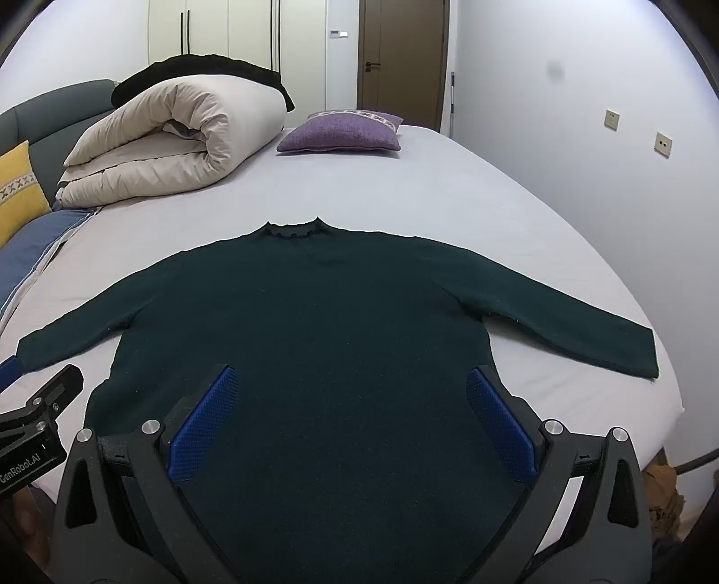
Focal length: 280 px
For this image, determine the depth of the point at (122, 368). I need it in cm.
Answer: about 25.8 centimetres
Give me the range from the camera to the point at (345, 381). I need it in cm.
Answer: about 27.0 centimetres
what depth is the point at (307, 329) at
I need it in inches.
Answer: about 12.7 inches
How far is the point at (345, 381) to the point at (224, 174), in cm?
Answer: about 70.0 centimetres
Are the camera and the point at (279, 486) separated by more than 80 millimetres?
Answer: yes
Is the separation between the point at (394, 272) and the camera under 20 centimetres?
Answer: no
